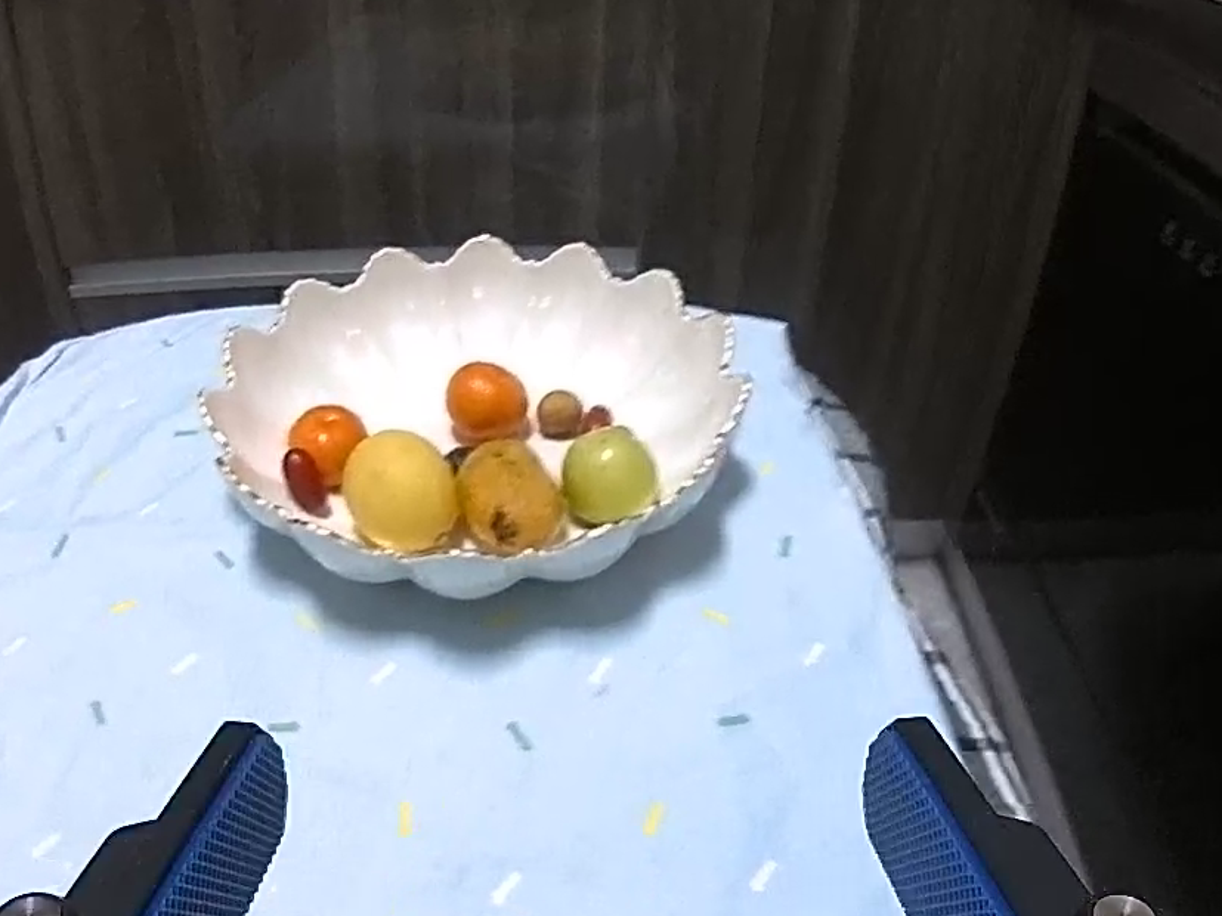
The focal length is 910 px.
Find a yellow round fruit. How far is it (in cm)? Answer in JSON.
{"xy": [399, 488], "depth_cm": 41.9}
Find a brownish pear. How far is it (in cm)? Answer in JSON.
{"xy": [510, 495], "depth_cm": 42.8}
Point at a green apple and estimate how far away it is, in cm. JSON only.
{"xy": [609, 476], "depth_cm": 44.2}
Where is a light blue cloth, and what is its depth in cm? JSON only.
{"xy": [532, 872], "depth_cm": 32.2}
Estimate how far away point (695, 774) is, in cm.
35.6
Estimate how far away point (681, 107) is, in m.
0.748
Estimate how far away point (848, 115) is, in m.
0.749
